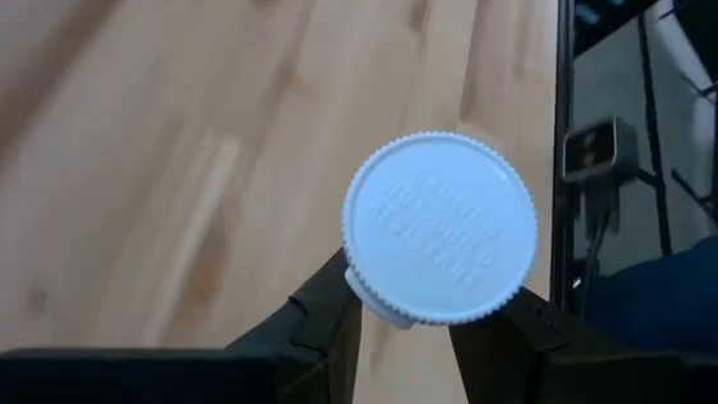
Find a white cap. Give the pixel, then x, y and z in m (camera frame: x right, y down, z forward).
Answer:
[441,247], at (0.013, 0.007, 0.065)

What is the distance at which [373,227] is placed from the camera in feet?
0.218

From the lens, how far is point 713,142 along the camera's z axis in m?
2.178

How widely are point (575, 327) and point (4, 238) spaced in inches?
8.47

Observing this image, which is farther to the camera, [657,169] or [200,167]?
[657,169]

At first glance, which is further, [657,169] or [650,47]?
[650,47]

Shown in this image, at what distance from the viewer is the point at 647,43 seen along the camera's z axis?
2.243 metres

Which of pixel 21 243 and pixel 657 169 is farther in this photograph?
pixel 657 169

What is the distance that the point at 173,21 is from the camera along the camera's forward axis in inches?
9.34

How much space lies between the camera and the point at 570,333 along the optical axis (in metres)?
0.063

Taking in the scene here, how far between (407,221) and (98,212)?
18.1 cm

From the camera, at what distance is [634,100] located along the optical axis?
6.595ft

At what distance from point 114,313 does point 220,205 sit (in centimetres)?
6.7

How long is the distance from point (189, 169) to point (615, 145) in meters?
0.274

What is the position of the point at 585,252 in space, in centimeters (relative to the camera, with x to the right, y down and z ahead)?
(16.8, 3.7, 30.4)

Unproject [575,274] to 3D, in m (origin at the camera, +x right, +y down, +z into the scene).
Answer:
(0.158, 0.053, 0.301)

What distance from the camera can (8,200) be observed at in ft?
0.600

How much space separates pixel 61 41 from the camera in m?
0.210
